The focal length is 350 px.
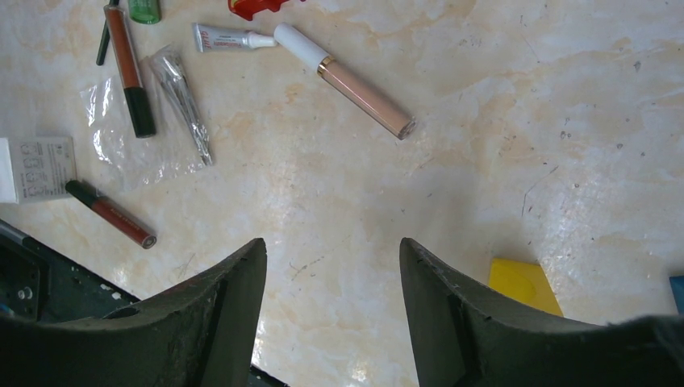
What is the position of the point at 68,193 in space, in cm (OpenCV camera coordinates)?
(-24.8, -0.3, 31.3)

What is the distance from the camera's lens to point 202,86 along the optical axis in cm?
25.7

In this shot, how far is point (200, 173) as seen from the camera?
0.268 meters

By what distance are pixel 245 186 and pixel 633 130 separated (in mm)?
229

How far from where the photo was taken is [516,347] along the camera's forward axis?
53 mm

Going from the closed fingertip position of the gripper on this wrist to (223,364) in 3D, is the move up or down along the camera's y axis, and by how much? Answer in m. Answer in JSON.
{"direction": "down", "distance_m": 0.024}

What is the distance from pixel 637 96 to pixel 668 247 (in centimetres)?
7.4

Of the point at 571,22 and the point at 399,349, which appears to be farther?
the point at 399,349

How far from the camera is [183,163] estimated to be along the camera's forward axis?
27.3 cm

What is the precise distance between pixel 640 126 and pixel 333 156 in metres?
0.159

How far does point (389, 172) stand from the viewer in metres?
0.212

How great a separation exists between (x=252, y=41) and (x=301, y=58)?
0.127ft

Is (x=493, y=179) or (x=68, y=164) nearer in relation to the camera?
(x=493, y=179)

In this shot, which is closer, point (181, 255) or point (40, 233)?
point (181, 255)

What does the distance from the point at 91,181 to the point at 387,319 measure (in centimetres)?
29.1

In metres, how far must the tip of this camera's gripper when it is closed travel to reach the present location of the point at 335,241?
0.083

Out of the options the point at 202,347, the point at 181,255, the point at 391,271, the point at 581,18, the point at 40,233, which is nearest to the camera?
the point at 202,347

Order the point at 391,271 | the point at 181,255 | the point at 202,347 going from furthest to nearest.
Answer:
the point at 181,255
the point at 391,271
the point at 202,347

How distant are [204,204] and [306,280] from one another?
100 millimetres

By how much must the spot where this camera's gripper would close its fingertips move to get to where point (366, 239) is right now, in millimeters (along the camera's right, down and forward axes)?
(19, 8, 74)

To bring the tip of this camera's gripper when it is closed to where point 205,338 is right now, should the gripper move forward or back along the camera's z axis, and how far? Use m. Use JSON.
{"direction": "back", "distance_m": 0.070}

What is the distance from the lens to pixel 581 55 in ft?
0.554

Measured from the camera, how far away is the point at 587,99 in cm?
17.0

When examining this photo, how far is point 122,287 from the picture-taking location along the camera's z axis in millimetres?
320

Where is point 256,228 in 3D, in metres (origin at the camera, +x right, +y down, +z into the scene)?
(-0.062, 0.024, 0.254)

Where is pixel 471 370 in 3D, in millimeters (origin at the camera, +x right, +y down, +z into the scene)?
(26, 36, 71)

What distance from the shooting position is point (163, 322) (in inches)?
2.54
